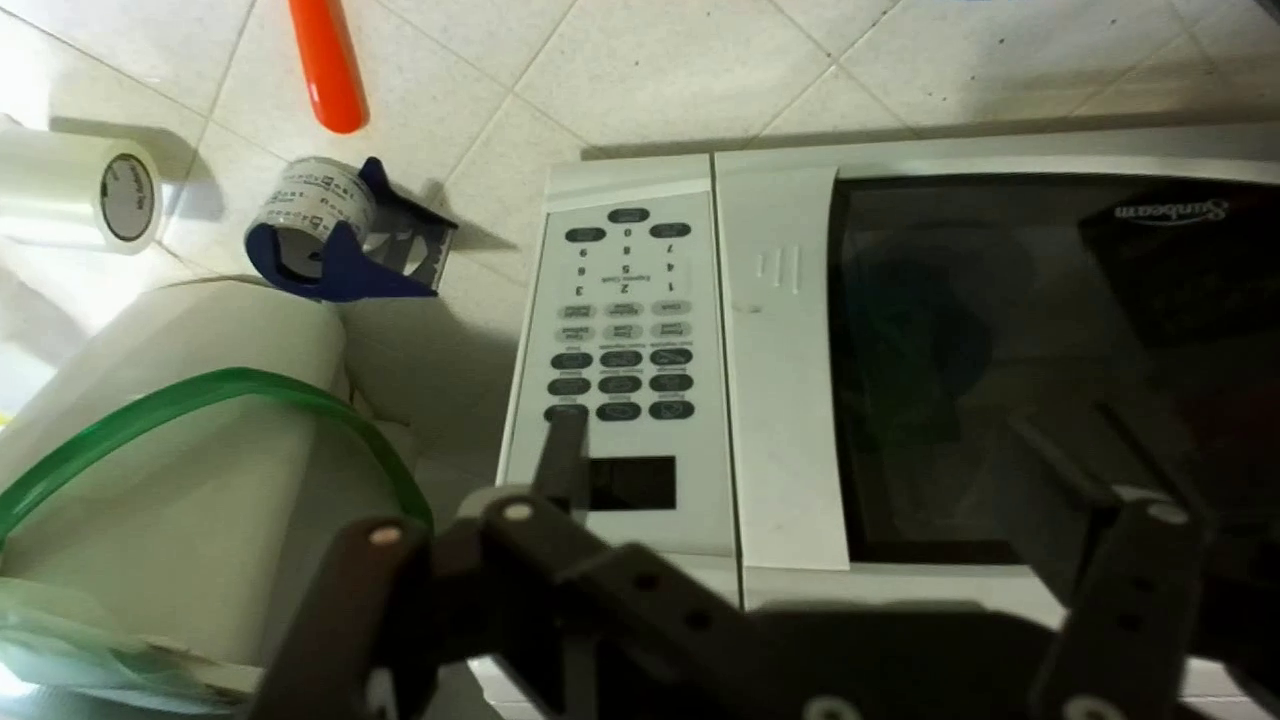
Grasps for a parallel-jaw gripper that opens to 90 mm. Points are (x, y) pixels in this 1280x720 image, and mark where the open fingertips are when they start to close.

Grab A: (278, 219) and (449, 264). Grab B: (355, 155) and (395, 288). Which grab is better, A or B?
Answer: B

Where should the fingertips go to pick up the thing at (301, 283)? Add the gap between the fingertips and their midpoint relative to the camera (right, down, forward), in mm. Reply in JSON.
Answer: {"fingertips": [[250, 215], [387, 207]], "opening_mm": 74, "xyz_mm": [-169, -79, 381]}

